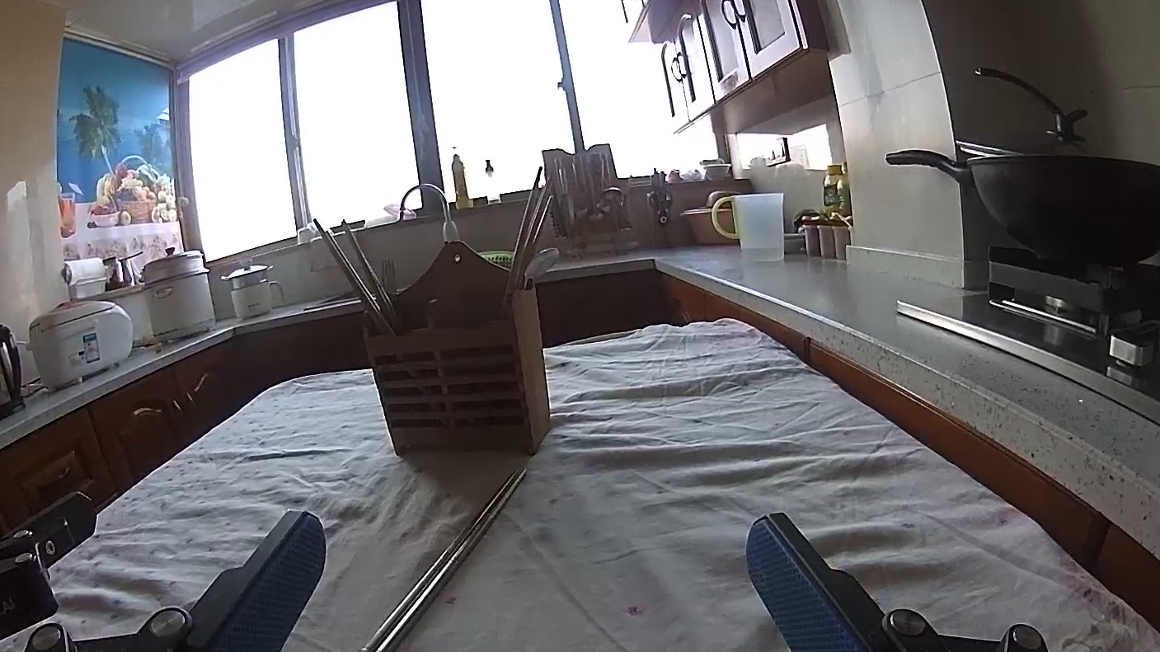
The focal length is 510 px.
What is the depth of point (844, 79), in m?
0.689
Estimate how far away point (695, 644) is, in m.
0.186
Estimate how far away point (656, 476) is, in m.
0.333
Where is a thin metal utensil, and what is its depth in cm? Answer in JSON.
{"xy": [491, 509], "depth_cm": 32.3}
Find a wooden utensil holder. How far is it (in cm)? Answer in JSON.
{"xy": [455, 386], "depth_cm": 40.6}
